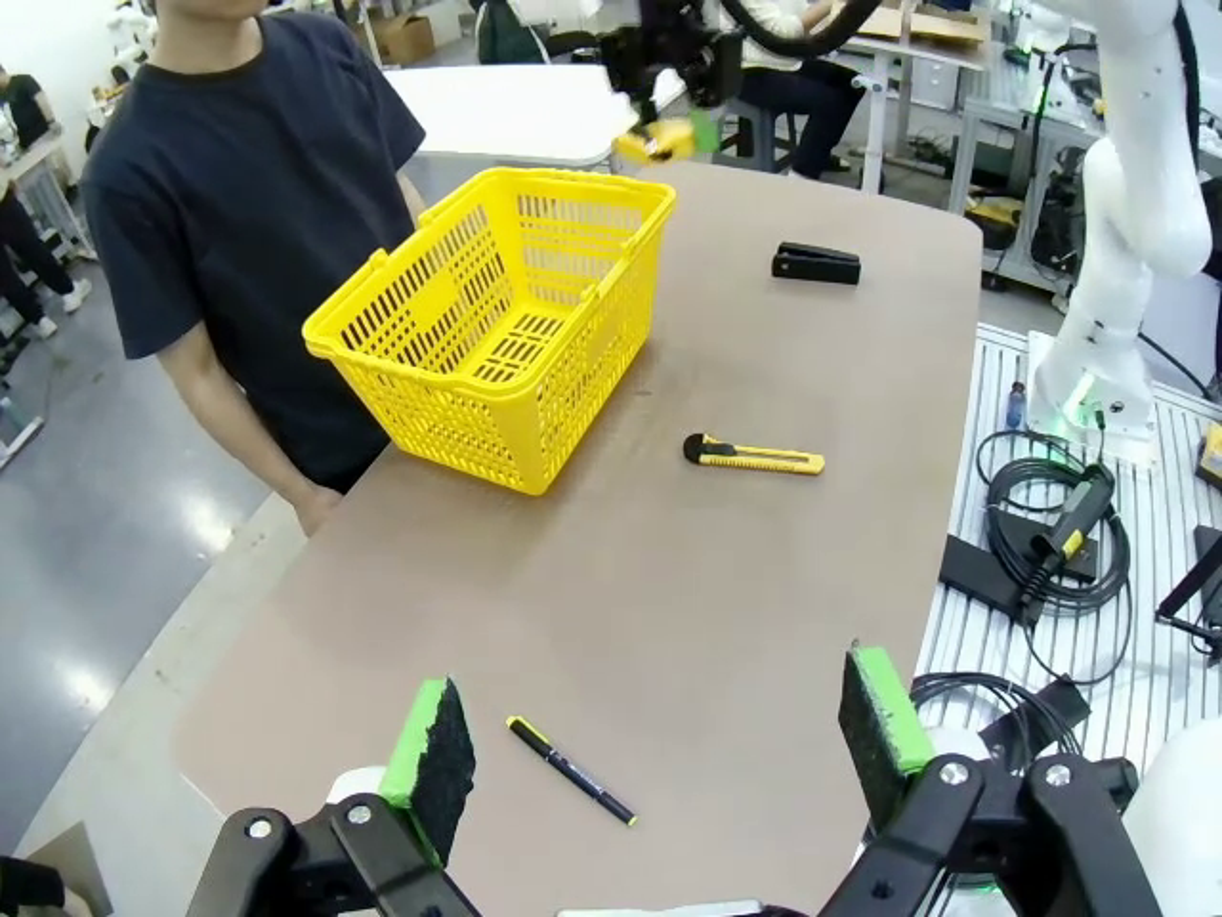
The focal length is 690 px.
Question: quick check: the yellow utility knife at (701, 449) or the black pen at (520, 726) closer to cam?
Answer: The black pen

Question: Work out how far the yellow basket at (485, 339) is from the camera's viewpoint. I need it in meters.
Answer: 0.843 m

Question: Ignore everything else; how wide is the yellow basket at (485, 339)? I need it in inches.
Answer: 10.8 in

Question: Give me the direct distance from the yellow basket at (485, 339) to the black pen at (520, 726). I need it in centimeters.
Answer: 49.1 cm

